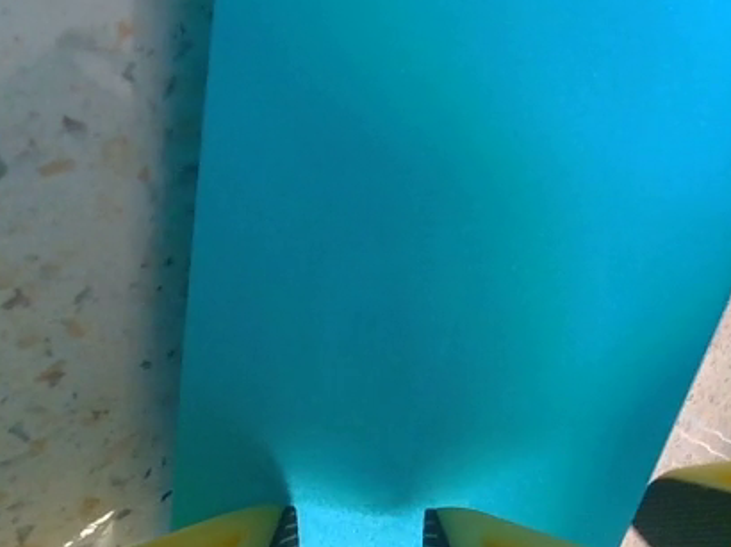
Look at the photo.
Measure the straight-line distance from the sheet at (x=494, y=177) to the point at (x=639, y=34). Answer: 2.4 cm
Compare the depth of the sheet at (x=494, y=177) and the point at (x=603, y=490). Which is farther? Answer: The point at (x=603, y=490)
How much is the distance from the point at (x=444, y=40) to the point at (x=603, y=490)? Answer: 8.1 cm
How far back from the lens is the point at (x=585, y=508)? Answer: 11.7 cm
